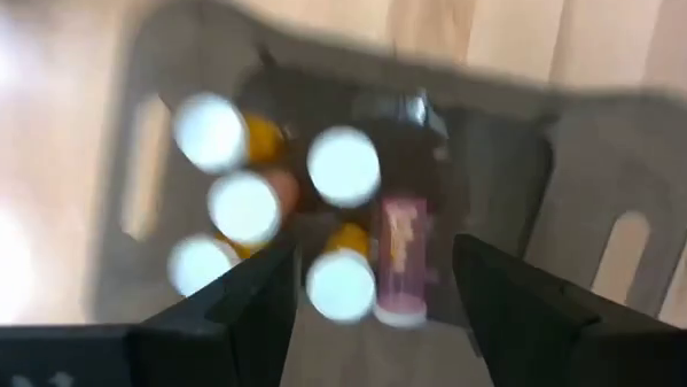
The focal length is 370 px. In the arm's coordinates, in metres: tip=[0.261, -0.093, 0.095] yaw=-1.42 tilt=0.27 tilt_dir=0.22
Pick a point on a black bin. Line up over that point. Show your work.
Black bin: at (595, 192)
Going straight down, the gripper lands at: (367, 205)
Error right in the image ≈ 0.124 m
Error up in the image ≈ 0.008 m
Image right, in the arm's axes = (cos(yaw), sin(yaw)) = (cos(-1.42), sin(-1.42)) = (0.150, -0.989)
Image up, in the arm's axes = (-sin(yaw), cos(yaw)) = (0.989, 0.150)
Move = error right * image right + error up * image up = 0.124 * (0.150, -0.989) + 0.008 * (0.989, 0.150) = (0.027, -0.121) m
Target = tip + move = (0.261, -0.093) + (0.027, -0.121) = (0.288, -0.214) m
Distance to move = sqrt(0.027^2 + (-0.121)^2) = 0.124 m
Lined up before the move (within 0.02 m)? 0.124 >= 0.02, so no
